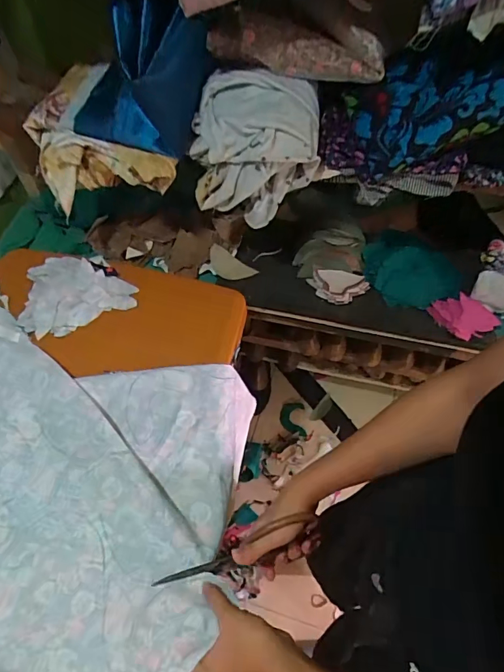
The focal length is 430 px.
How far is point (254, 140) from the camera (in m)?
0.600
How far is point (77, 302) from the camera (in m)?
0.743
